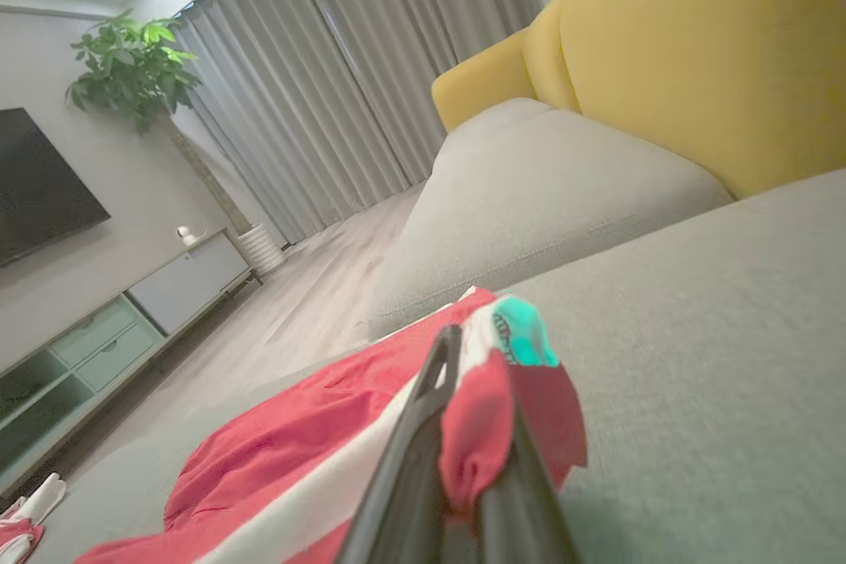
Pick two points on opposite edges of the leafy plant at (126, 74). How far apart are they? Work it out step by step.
True size ~ 73.6 cm
Edges: (73, 101), (176, 50)
Size in the image = sqrt((176 - 73)**2 + (101 - 50)**2) = 115 px
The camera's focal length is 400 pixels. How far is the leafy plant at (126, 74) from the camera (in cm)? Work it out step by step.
Depth = focal length * true size / size in the image = 400 * 73.6 / 115 = 256.0 cm
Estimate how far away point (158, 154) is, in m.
2.925
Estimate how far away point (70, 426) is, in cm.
164.4
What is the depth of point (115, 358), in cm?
189.4
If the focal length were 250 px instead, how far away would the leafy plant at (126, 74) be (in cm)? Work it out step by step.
Depth = focal length * true size / size in the image = 250 * 73.6 / 115 = 160.0 cm
